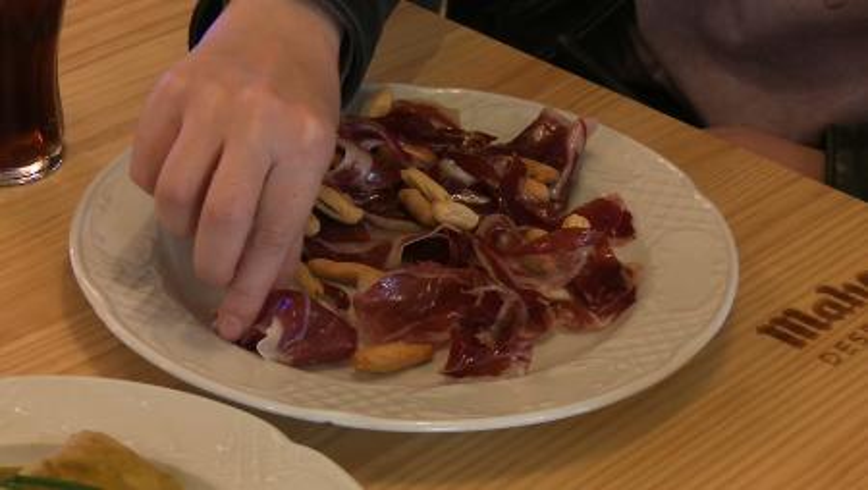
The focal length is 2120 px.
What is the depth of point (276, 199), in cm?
83.6
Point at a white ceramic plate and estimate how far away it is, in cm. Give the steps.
Pixel: (434, 398)
Edges: (99, 311), (735, 282)
Span in pixels = sqrt((735 - 99)**2 + (311 - 282)**2) = 637 px
Physical span ~ 25.5 cm
Distance = focal length * physical span / span in pixels = 2120 * 25.5 / 637 = 84.9 cm
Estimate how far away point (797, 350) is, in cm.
88.0
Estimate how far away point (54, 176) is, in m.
0.974
